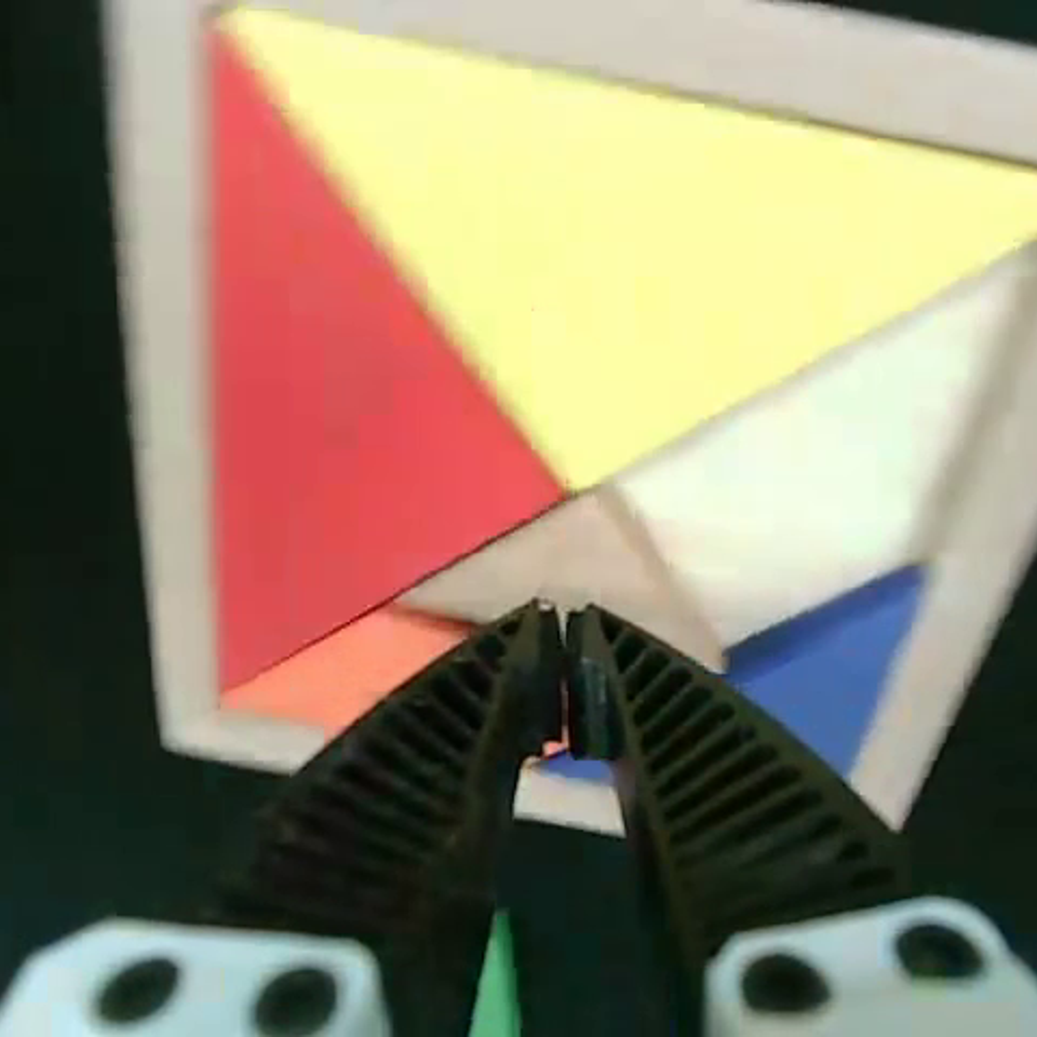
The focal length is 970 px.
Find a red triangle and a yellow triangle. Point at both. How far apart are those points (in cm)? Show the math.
Red triangle: at (372, 463), depth ≈ 13.5 cm
Yellow triangle: at (638, 258), depth ≈ 11.7 cm
Difference across the image ≈ 4.4 cm
Depth difference = 13.5 - 11.7 = 1.8 cm
Distance = sqrt(difference across the image^2 + depth difference^2) = sqrt(4.4^2 + 1.8^2) = 4.8 cm
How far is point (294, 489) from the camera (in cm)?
13.9
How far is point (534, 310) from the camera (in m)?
0.122
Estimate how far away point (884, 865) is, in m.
0.087
